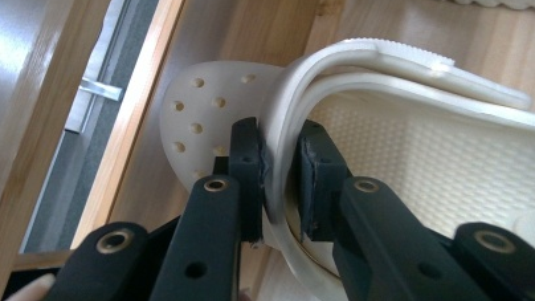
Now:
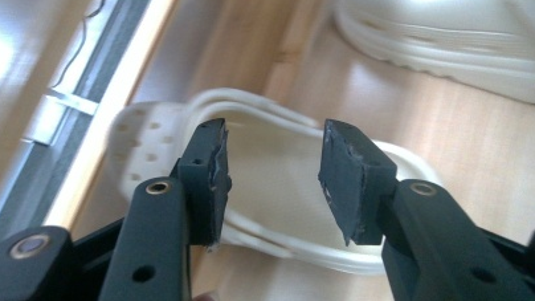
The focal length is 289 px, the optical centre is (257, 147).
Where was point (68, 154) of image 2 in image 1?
[97, 140]
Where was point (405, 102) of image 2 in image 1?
[474, 44]
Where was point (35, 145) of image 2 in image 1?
[66, 133]
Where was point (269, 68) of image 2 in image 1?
[308, 23]
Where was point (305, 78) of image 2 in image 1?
[350, 30]
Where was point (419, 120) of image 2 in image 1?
[492, 63]
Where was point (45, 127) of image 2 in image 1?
[74, 115]
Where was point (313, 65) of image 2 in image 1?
[358, 15]
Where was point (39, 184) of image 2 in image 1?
[73, 171]
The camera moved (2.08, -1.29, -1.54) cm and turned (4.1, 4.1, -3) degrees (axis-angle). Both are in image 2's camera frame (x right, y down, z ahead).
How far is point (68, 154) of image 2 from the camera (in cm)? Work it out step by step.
Same point in image 1: (97, 140)
Lens distortion: small
Without the rotation = (97, 140) rotated by (-4.1, -4.1, 3) degrees = (69, 152)
Parallax in y = 152 - 154 = -2 px, too small to triangulate
Depth ≈ 136.3 cm
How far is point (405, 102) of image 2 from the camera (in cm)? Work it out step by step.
Same point in image 1: (474, 44)
Lens distortion: small
Without the rotation = (474, 44) rotated by (-4.1, -4.1, 3) degrees = (443, 81)
Parallax in x = 443 - 405 = 38 px
Pixels from centre = 443 - 257 = 186 px
Depth = (focal length * move right - pixels from centre * move ahead) / parallax = (289 * 2.08 - 186 * (-1.54)) / 38 = (601.12 - (-286.44)) / 38 = 887.56 / 38 = 23.4 cm
